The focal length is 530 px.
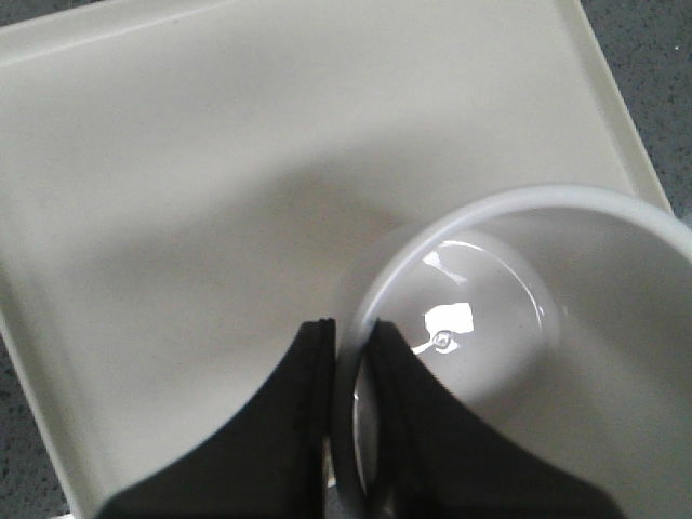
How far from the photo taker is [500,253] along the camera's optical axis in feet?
0.56

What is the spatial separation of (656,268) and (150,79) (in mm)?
199

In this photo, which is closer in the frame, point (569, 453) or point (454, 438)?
point (454, 438)

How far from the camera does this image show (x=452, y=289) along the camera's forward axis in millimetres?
175

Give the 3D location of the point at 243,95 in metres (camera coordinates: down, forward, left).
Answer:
(-0.063, 0.236, 0.046)

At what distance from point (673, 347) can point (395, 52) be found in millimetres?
179

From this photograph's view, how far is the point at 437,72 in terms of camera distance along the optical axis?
263 millimetres

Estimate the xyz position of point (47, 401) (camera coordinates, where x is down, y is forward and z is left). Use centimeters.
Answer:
(6.1, 20.1, 11.2)

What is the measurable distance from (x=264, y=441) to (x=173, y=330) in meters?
0.16

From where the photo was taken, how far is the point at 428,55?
0.861 feet

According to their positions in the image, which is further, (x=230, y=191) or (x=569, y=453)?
(x=230, y=191)

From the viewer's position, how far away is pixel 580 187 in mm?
109

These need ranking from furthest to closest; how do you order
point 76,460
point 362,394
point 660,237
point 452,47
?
point 452,47 > point 76,460 > point 660,237 > point 362,394

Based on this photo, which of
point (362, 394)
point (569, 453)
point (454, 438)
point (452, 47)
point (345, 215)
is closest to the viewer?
point (454, 438)

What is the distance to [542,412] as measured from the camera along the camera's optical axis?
0.550ft

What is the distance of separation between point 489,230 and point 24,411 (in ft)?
0.60

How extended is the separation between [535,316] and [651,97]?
0.632 ft

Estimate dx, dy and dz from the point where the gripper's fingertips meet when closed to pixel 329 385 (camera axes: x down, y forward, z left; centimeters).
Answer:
(-1.0, -3.2, 0.2)

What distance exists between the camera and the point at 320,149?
0.796 feet

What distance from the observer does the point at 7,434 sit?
20.0 cm

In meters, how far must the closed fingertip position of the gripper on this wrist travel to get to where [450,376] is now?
0.07

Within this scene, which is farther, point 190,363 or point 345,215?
point 345,215

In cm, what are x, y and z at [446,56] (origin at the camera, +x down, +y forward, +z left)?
(-9.0, 26.5, -4.9)

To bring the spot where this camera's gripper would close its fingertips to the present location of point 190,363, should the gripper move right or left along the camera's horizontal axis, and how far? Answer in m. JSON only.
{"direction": "left", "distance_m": 0.063}

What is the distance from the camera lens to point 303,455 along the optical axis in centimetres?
6.4

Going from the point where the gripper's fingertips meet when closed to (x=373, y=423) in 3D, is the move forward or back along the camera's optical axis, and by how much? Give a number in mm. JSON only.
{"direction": "back", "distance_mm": 43}
